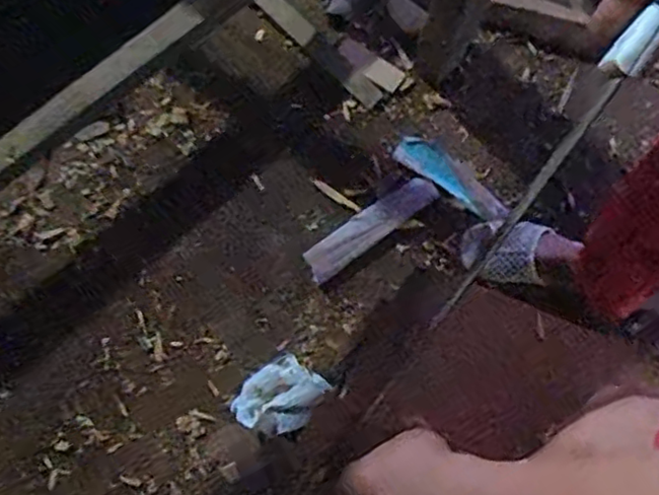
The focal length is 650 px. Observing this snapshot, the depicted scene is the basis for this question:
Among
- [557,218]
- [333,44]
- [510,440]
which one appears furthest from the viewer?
[333,44]

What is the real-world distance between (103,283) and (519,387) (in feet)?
2.041

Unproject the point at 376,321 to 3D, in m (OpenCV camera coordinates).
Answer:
(0.069, 0.108, 0.945)

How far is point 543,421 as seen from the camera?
2.888 ft

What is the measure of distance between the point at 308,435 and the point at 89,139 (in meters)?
0.554

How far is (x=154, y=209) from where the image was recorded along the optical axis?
1.003 meters

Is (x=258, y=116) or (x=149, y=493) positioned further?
(x=258, y=116)

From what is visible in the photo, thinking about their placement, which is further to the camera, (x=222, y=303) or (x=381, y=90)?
(x=381, y=90)

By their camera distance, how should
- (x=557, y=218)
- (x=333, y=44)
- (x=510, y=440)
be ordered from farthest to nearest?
(x=333, y=44) > (x=557, y=218) > (x=510, y=440)

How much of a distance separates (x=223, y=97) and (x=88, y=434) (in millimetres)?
546

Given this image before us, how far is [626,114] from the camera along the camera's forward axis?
3.358ft

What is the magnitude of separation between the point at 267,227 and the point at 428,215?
0.815 feet

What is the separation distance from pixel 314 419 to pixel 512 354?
0.965 ft

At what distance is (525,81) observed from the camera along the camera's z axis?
3.531ft

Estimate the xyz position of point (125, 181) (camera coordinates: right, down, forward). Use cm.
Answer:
(-31.7, -10.3, 100.3)

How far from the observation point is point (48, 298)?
3.114 feet

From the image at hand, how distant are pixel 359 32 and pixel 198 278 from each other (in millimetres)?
496

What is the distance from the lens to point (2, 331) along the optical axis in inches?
36.50

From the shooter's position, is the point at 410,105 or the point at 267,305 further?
the point at 410,105

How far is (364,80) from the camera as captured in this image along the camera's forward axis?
1.053 m

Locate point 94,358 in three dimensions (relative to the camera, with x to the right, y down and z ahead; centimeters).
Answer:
(-33.6, 15.9, 92.3)

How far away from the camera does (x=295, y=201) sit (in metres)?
1.005

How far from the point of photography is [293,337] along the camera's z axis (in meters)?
0.942
